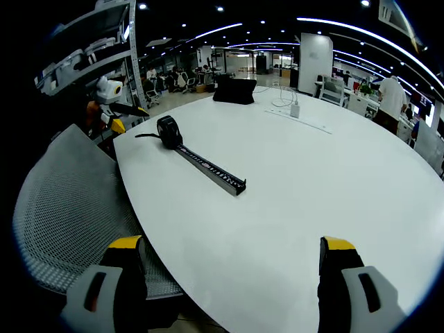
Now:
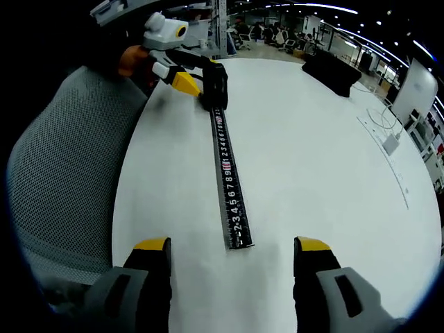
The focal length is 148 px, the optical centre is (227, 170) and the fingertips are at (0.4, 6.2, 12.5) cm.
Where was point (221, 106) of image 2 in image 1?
[179, 143]
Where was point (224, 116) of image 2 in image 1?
[185, 146]
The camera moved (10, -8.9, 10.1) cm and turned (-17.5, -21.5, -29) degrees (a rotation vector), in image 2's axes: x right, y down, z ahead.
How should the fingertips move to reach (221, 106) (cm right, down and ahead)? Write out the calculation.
Match in image 1: (179, 143)
Lens distortion: small
Without the rotation = (179, 143) rotated by (17.5, 21.5, 29) degrees = (265, 87)
Parallax in x = 265 - 221 = 44 px
Pixels from centre = 265 - 227 = 38 px
Depth = (focal length · move right - pixels from centre · move ahead) / parallax = (148 · 10 - 38 · 10.1) / 44 = (1480 - 383.8) / 44 = 1096.2 / 44 = 24.9 cm
Right of the camera ≈ -1.1 cm
Down from the camera ≈ -11.7 cm
Offset = (right, down, depth) - fingertips = (-1.1, -11.7, 24.9) - (0.4, 6.2, 12.5) = (-1.5, -17.9, 12.4) cm
Is that point where the fingertips would close? no
